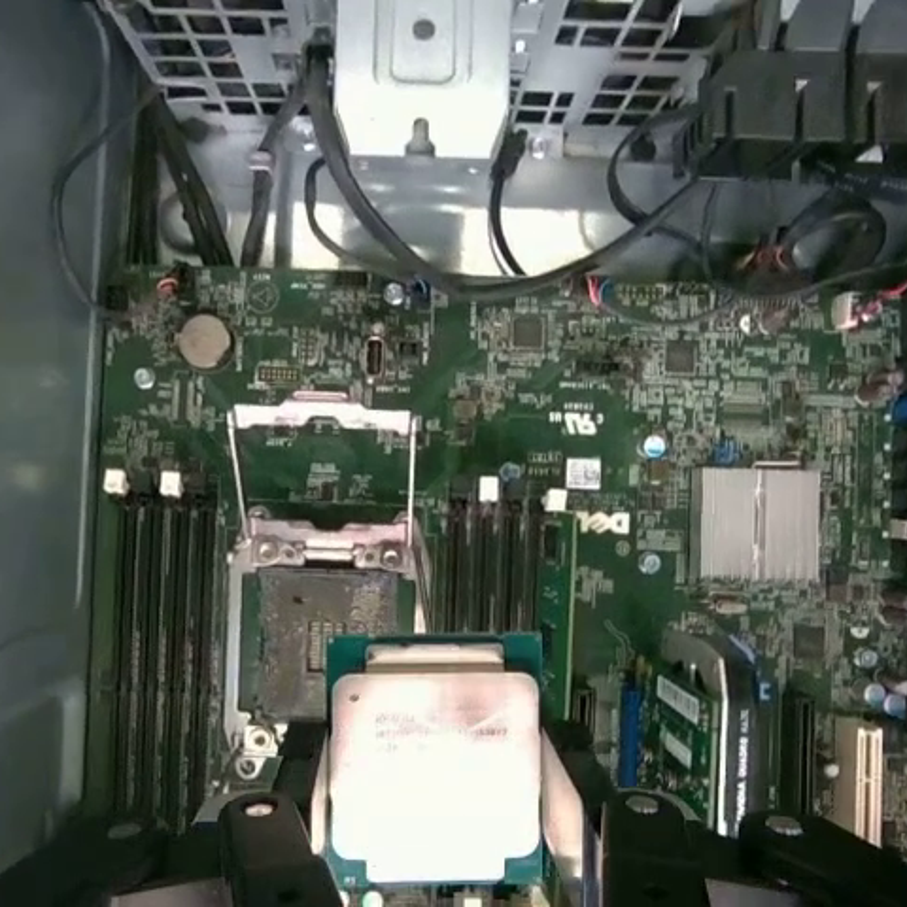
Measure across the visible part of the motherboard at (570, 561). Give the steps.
Real size ≈ 30.2 cm
Opposite edges: (97, 540), (894, 576)
Size in the image = √((894 - 97)² + (576 - 540)²) = 798 px
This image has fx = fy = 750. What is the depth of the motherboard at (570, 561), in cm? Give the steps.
Depth = focal length × real size / size in the image = 750 × 30.2 / 798 = 28.4 cm
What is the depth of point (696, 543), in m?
0.28
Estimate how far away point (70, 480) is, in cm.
27.0
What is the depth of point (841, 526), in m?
0.28
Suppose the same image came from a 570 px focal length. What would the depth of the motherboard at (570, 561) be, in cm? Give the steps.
Depth = focal length × real size / size in the image = 570 × 30.2 / 798 = 21.6 cm
